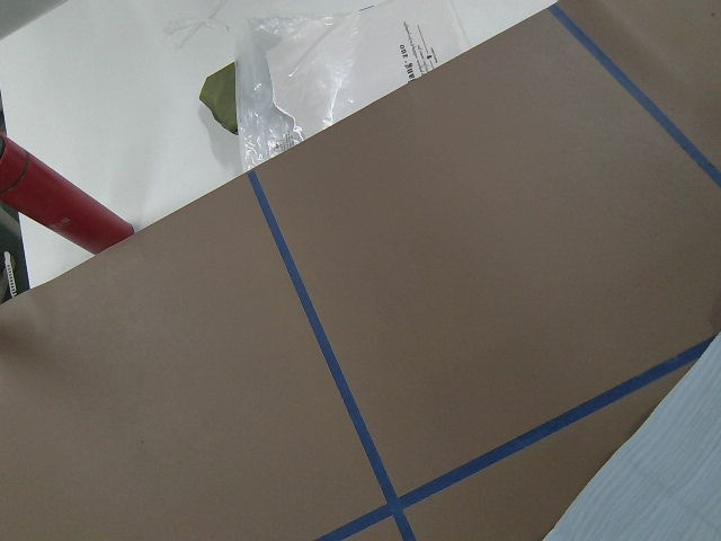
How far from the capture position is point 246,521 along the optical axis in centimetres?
47.9

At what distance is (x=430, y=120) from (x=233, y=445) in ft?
1.322

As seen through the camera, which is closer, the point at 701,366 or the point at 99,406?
the point at 701,366

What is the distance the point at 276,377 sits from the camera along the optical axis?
1.713ft

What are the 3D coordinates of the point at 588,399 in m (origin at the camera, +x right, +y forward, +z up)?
(0.194, 0.446, -0.107)

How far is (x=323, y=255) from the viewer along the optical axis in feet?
1.835

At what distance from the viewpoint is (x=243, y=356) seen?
1.767 feet

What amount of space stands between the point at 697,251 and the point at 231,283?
1.498 ft

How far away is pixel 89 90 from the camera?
90.4cm

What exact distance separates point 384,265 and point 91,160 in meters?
0.571

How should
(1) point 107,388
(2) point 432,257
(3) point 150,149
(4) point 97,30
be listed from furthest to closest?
(4) point 97,30, (3) point 150,149, (1) point 107,388, (2) point 432,257

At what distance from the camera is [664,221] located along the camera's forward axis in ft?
1.589

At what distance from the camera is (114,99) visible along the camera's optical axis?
880mm

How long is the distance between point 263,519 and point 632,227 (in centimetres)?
43.4

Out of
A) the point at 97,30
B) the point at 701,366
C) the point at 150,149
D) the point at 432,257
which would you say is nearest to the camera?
the point at 701,366

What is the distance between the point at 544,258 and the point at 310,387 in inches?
10.11

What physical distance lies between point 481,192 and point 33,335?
53.8 centimetres

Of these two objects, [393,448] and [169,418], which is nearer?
[393,448]

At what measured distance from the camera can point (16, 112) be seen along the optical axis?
93.2 cm

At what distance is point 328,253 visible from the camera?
1.833 ft

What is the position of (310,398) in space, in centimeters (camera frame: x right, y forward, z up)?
(-4.9, 50.6, -12.0)

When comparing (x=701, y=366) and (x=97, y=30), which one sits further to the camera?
(x=97, y=30)

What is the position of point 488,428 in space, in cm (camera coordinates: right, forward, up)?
(11.1, 45.7, -13.5)
